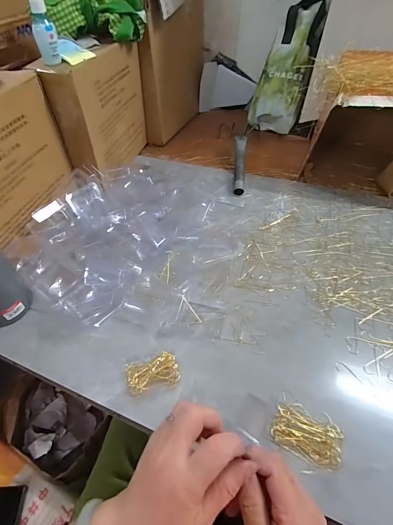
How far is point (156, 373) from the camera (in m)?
0.40
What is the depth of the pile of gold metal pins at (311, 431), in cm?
34.5
